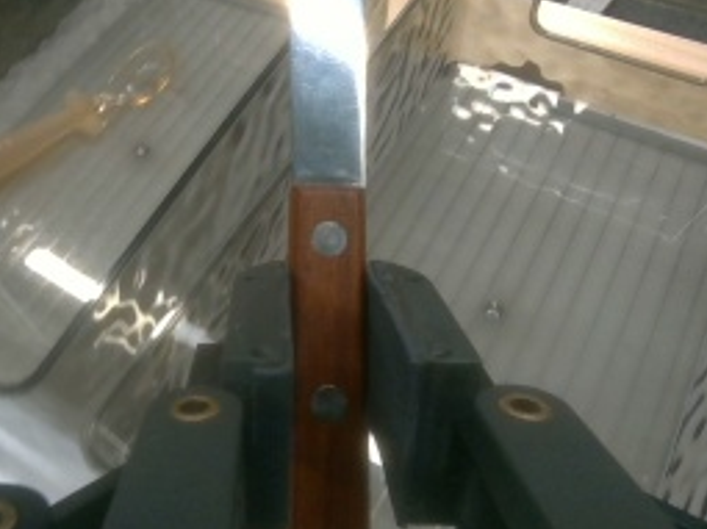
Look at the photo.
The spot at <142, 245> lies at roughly seven inches from the camera.
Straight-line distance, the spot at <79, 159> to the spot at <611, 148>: ten inches.
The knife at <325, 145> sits four inches from the camera.
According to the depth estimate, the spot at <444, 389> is three inches from the camera.
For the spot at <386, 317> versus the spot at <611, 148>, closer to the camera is the spot at <386, 317>.
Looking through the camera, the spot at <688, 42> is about eleven inches away.
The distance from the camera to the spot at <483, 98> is twelve inches.
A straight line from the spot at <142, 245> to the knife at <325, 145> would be four inches long.
